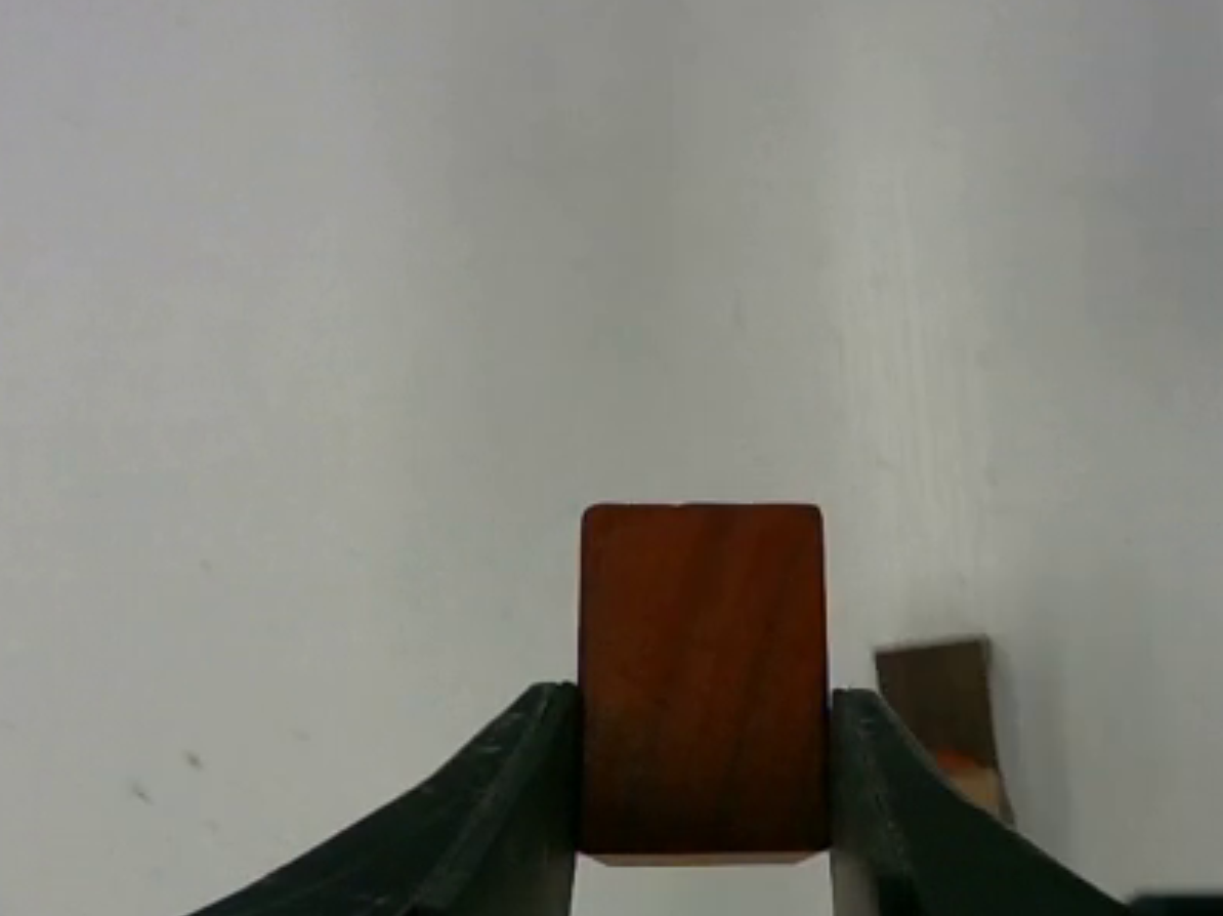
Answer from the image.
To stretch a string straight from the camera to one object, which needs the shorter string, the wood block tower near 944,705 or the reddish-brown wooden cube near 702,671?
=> the reddish-brown wooden cube
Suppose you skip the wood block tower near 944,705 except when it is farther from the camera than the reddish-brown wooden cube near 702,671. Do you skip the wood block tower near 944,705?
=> no
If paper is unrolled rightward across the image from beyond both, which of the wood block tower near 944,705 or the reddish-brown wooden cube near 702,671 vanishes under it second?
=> the wood block tower
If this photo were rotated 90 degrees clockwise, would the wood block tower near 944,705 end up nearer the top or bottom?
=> bottom
